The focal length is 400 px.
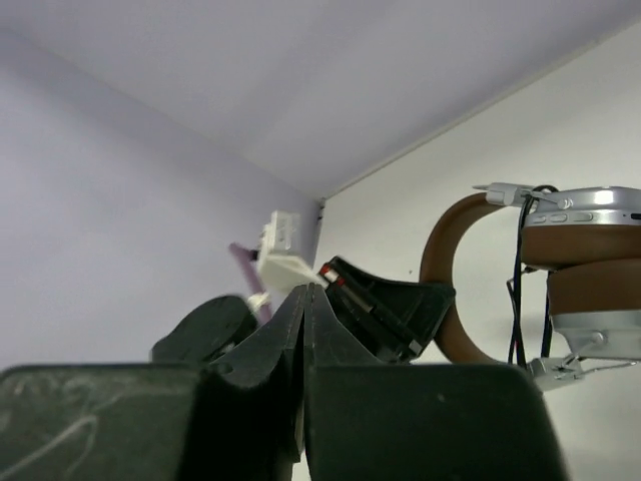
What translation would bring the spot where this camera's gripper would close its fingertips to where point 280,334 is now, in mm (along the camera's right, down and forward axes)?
(-5, 3, -52)

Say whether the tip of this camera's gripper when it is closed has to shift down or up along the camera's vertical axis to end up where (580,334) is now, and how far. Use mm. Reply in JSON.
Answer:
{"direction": "down", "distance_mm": 27}

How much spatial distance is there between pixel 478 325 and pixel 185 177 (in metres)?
0.607

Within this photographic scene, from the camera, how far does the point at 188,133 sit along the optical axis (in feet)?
2.697

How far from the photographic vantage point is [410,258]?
2.036 feet

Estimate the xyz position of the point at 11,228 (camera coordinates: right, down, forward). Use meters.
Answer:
(-0.480, -0.022, 0.603)

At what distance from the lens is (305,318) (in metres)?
0.108

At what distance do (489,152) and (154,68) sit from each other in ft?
1.919

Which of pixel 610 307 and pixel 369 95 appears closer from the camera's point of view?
pixel 610 307

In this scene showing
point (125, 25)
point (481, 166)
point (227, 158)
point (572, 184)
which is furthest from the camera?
point (227, 158)

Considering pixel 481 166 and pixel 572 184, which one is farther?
pixel 481 166

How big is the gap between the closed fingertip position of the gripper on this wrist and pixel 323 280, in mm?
151

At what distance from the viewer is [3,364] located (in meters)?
0.555

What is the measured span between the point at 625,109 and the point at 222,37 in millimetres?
556

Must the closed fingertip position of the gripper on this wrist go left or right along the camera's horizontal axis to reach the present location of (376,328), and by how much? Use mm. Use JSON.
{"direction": "right", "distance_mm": 44}

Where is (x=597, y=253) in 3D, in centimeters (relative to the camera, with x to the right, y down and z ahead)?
(13.8, 0.5, 19.7)

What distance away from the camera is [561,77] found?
0.529 m

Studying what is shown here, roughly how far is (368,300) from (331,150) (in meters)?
0.560

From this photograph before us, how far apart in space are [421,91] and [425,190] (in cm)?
16.1

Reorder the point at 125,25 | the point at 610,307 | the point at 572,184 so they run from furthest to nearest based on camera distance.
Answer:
the point at 125,25 → the point at 572,184 → the point at 610,307

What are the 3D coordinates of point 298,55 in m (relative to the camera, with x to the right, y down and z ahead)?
(-0.037, -0.297, 0.623)

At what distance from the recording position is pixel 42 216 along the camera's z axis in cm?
63.1

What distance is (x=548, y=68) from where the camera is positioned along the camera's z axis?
0.552 m

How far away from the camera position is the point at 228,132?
0.815 metres

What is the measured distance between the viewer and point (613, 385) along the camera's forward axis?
1.122ft

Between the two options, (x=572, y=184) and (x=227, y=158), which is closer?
(x=572, y=184)

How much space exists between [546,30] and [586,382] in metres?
0.443
